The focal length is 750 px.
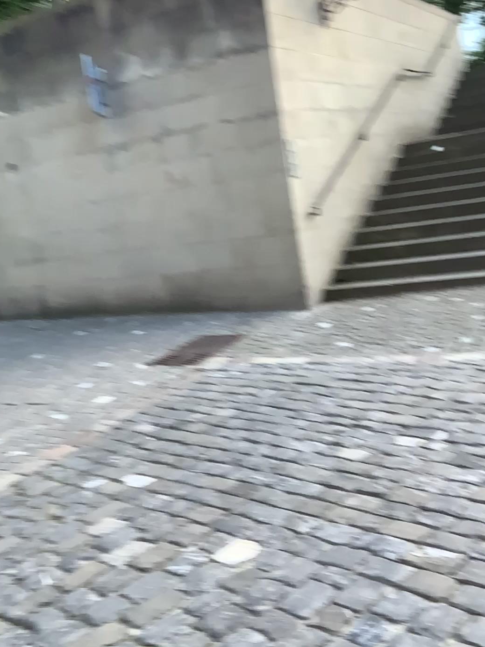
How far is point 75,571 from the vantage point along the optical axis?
108 inches

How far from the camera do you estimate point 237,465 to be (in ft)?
11.8

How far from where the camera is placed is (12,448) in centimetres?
433

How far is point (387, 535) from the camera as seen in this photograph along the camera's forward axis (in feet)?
8.72

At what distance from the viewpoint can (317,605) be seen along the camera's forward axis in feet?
7.53

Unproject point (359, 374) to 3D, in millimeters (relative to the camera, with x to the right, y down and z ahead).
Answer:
(735, 322, 4750)

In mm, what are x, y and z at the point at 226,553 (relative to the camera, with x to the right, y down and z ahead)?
(-59, 834, 2716)

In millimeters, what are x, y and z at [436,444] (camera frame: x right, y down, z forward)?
(875, 548, 3426)

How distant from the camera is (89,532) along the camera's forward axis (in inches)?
120

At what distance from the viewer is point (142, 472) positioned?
3676mm

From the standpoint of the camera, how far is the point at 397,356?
5.03 m

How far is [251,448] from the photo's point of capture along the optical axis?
3.78 m
